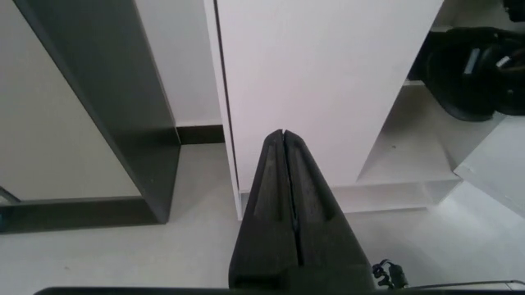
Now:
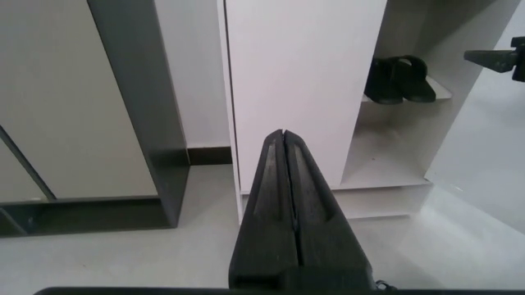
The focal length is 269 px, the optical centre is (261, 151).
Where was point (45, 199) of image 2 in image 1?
[6, 202]
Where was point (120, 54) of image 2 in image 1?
[60, 30]
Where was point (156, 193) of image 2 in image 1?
[138, 193]
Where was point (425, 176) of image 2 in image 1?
[455, 171]
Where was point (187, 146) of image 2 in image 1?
[176, 124]
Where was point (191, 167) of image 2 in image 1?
[182, 147]
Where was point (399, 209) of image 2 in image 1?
[417, 201]
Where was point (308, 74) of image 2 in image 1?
[332, 61]
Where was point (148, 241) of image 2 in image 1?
[136, 238]
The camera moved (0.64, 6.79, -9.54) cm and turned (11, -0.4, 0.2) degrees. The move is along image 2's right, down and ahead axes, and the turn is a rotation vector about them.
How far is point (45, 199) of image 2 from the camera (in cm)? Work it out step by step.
In image 1: (6, 202)
Lens distortion: small
Corrected for the turn = (6, 202) rotated by (-11, 0.4, -0.2) degrees = (-5, 259)
Shift in y = 259 − 199 = 60 px
Pixels from centre = 259 − 151 = 108 px
Depth = (focal length × move down − pixels from centre × move ahead) / shift = (269 × 6.79 − 108 × (-9.54)) / 60 = (1826.51 − (-1030.32)) / 60 = 2856.83 / 60 = 47.6 cm
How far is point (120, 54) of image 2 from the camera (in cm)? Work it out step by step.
In image 1: (60, 30)
Lens distortion: small
Corrected for the turn = (60, 30) rotated by (-11, 0.4, -0.2) degrees = (75, 89)
Shift in x = 75 − 120 = -45 px
Pixels from centre = 75 − 261 = -186 px
Depth = (focal length × move right − pixels from centre × move ahead) / shift = (269 × 0.64 − (-186) × (-9.54)) / (-45) = (172.16 − 1774.44) / (-45) = -1602.28 / (-45) = 35.6 cm
